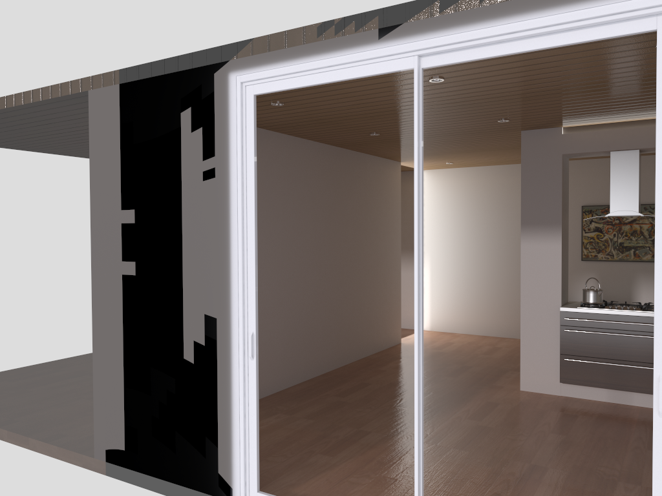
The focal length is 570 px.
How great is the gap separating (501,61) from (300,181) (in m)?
3.14

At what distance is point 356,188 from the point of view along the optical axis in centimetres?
737

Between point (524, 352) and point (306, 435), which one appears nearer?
point (306, 435)

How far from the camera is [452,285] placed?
9403 millimetres

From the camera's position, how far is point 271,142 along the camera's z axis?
5851 millimetres

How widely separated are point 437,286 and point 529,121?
451cm

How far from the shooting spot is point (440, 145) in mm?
6897

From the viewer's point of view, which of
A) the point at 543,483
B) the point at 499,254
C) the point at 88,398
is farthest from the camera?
the point at 499,254

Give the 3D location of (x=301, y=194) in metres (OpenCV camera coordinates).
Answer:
(-0.32, -0.59, 6.32)

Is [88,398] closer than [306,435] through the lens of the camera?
No

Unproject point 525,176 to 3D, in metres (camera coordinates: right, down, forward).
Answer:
(2.00, -0.74, 5.91)

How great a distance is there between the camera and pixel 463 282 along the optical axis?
9.31 m

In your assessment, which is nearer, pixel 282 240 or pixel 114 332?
pixel 114 332

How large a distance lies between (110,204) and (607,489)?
3.84m

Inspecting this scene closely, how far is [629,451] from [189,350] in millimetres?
3345

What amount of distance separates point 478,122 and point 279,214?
85.7 inches

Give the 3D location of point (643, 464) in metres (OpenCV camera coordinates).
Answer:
(2.22, 1.54, 4.08)

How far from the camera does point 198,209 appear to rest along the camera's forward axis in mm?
3619

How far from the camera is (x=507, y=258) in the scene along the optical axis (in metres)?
8.93

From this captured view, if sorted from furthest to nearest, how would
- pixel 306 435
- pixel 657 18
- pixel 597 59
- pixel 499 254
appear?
pixel 499 254 → pixel 306 435 → pixel 597 59 → pixel 657 18

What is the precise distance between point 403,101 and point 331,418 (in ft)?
9.20

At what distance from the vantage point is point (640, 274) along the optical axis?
7976 mm

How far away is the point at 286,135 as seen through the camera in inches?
239
